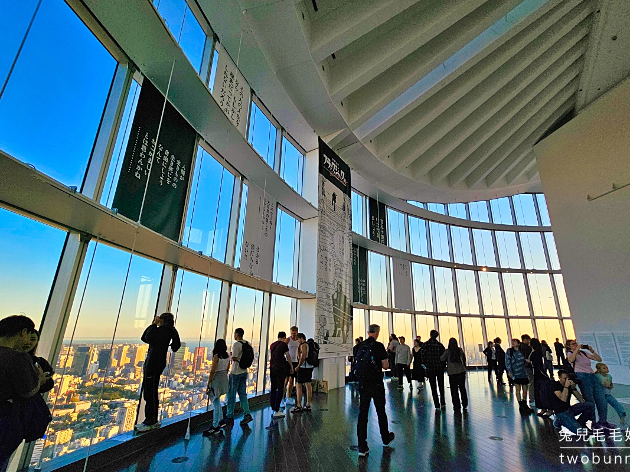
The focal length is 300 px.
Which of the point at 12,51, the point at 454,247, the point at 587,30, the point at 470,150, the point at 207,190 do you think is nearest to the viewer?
the point at 12,51

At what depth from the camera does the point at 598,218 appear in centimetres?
656

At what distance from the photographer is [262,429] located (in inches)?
149

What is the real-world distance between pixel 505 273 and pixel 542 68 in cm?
930

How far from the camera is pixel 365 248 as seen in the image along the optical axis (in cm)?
1097

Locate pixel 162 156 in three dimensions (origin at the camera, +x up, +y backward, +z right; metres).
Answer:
(1.04, -4.05, -2.00)

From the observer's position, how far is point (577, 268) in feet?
22.6

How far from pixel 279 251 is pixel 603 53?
8.78 m

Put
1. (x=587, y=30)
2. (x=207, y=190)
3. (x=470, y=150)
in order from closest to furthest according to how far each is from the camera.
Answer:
1. (x=207, y=190)
2. (x=587, y=30)
3. (x=470, y=150)

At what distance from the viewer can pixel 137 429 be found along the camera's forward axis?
3.31 m

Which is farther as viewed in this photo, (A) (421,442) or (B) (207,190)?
(B) (207,190)

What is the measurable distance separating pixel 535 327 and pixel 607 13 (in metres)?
11.6

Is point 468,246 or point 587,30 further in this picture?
point 468,246

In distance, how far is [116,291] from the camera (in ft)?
11.4

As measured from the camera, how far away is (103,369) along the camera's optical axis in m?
3.17

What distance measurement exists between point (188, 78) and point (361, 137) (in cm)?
530

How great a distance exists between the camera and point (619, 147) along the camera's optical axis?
21.1 ft

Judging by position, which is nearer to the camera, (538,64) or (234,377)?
(234,377)

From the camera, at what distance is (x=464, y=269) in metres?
13.3

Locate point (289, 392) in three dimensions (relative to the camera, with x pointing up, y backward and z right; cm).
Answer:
(-287, -554, -45)

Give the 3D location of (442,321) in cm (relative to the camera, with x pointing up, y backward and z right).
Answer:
(-353, -1217, 531)

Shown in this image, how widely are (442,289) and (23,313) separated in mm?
12947

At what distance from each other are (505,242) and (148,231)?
15.6m
